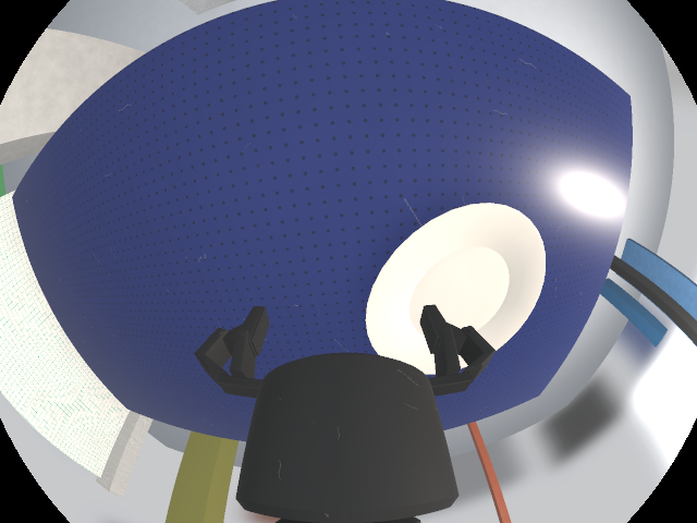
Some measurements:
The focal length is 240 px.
How distant is pixel 363,138 from pixel 112,203?
(1) 27.0 cm
(2) 17.1 cm
(3) 42.7 cm
Answer: 1
What's the 3D distance pixel 166,105 to the plate seen at 460,277?
(1) 31.9 cm
(2) 66.4 cm
(3) 15.4 cm
Answer: 1
depth of the plate seen at 460,277
(1) 21.5 cm
(2) 51.9 cm
(3) 13.9 cm
(4) 33.4 cm
Answer: 1
Out of pixel 98,257 and pixel 112,203, which is closer in?
(1) pixel 98,257
(2) pixel 112,203
Answer: 2
For this image, determine the depth of pixel 166,105.
(1) 24.3 cm
(2) 13.1 cm
Answer: 2
Depth check: which is nearer the camera, pixel 363,138 or pixel 137,282?
(1) pixel 137,282
(2) pixel 363,138
Answer: 2
Give an estimate of the distance between pixel 266,130 and pixel 137,282.
(1) 23.6 cm
(2) 48.8 cm
(3) 101.0 cm
Answer: 1
What's the distance from my viewpoint to pixel 98,181?
(1) 30.6 cm
(2) 14.8 cm
Answer: 2
